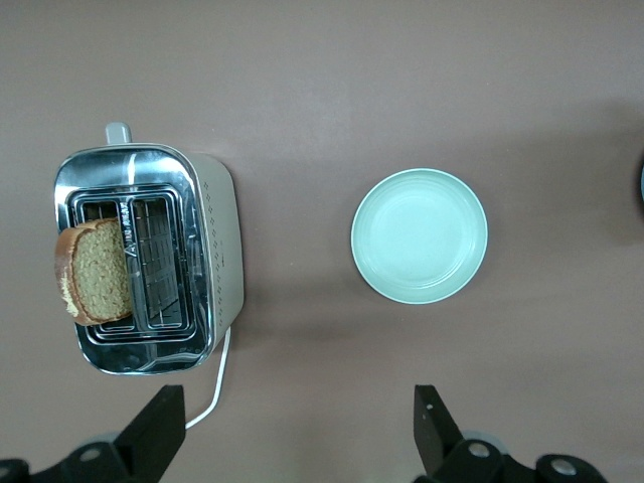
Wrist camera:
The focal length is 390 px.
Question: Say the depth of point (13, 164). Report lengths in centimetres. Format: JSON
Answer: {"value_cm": 57}

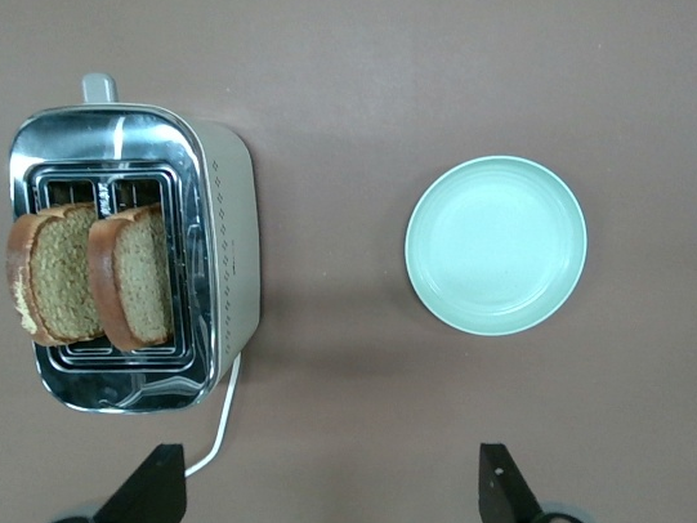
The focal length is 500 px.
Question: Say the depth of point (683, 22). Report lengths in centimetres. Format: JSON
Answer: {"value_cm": 51}

